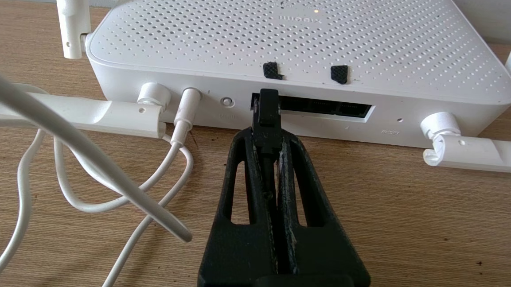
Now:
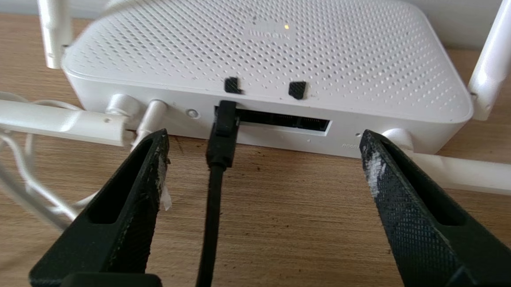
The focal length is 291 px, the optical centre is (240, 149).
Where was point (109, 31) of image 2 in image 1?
[132, 17]
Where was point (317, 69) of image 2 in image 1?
[356, 53]
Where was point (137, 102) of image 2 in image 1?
[169, 91]
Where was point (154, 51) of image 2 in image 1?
[184, 37]
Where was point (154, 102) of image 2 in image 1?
[189, 91]
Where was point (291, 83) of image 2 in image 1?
[332, 67]
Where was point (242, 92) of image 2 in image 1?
[283, 77]
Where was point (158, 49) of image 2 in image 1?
[187, 34]
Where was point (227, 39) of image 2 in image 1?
[258, 23]
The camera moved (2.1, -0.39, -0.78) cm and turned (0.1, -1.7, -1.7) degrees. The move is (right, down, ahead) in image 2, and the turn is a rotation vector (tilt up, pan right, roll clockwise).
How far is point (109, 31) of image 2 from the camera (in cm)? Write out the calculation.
In image 1: (132, 17)
Lens distortion: small
Without the rotation = (132, 17) rotated by (-0.1, 1.7, 1.7) degrees = (146, 16)
Parallax in x = 146 - 109 = 37 px
Pixels from centre = 146 - 240 = -94 px
Depth = (focal length · move right - pixels from centre · move ahead) / parallax = (291 · 2.1 - (-94) · (-0.78)) / 37 = (611.1 - 73.32) / 37 = 537.78 / 37 = 14.5 cm
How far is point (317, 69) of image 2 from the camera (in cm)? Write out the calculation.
In image 1: (356, 53)
Lens distortion: small
Without the rotation = (356, 53) rotated by (-0.1, 1.7, 1.7) degrees = (369, 56)
Parallax in x = 369 - 317 = 52 px
Pixels from centre = 369 - 240 = 129 px
Depth = (focal length · move right - pixels from centre · move ahead) / parallax = (291 · 2.1 - 129 · (-0.78)) / 52 = (611.1 - (-100.62)) / 52 = 711.72 / 52 = 13.7 cm
